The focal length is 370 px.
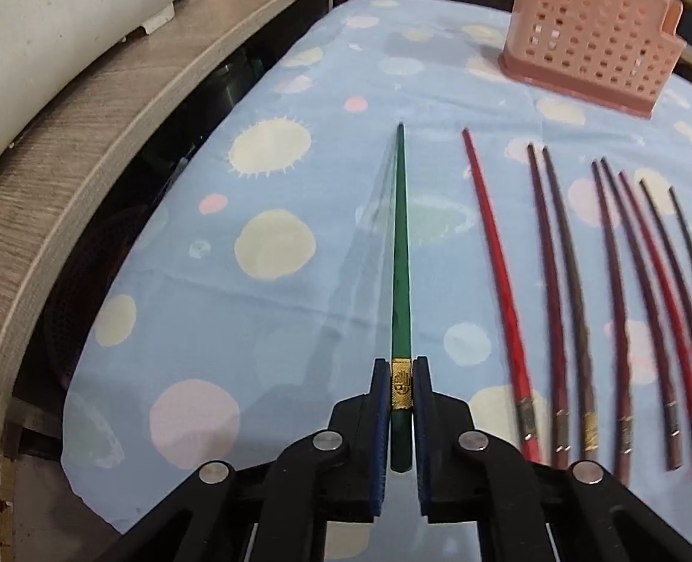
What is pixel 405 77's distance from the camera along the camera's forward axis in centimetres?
30.5

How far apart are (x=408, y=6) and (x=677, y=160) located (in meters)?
0.409

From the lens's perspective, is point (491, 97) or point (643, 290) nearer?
point (643, 290)

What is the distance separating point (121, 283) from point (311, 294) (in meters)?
0.128

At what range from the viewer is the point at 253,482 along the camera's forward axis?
68 mm

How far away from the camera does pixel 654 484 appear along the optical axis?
0.124 meters

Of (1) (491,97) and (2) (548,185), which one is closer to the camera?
(2) (548,185)

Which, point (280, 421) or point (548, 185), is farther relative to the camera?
point (548, 185)

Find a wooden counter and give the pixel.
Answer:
[67, 170]

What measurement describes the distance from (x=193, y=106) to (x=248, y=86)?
0.101 metres

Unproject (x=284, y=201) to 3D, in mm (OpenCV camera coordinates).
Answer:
(-40, -50, 231)

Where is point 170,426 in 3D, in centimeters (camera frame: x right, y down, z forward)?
(-9.1, 7.3, 16.3)

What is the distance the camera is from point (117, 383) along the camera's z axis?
0.175 m

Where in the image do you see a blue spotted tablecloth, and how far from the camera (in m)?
(291,243), 0.215 m

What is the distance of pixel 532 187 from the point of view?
8.99 inches

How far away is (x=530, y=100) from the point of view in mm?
286

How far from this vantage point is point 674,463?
12.4 centimetres

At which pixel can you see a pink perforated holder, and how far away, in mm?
(593, 25), 223 mm

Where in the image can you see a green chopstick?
(401, 255)

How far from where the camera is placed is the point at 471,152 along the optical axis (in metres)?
0.246

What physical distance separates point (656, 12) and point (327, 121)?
330 millimetres
